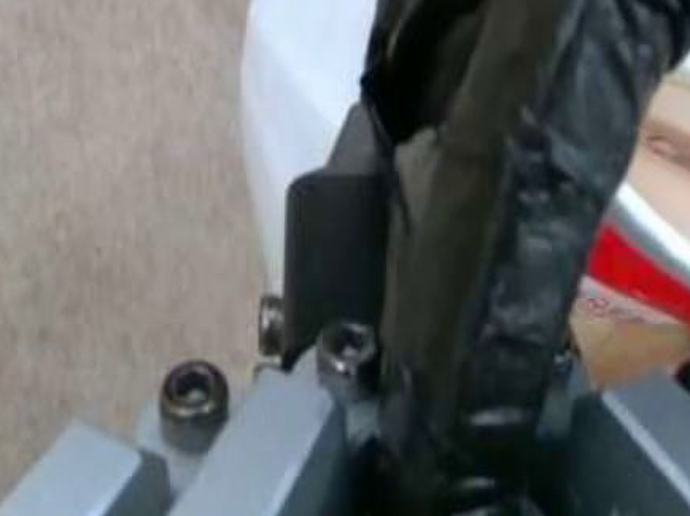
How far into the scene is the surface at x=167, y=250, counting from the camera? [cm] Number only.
64.2

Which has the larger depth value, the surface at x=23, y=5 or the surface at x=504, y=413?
surface at x=23, y=5

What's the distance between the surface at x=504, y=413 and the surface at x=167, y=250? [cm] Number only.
58.7

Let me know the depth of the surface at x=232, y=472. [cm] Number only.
7.9

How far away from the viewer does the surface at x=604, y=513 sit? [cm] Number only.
8.9

